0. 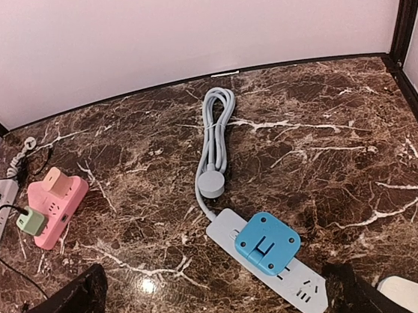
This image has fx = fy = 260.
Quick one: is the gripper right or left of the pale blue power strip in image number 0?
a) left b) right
a)
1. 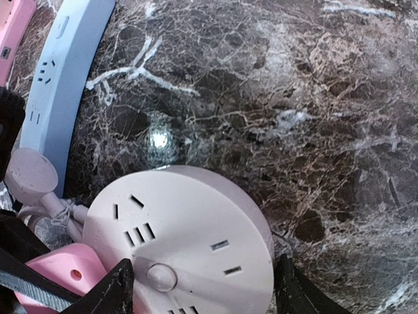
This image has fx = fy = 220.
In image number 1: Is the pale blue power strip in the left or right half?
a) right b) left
b)
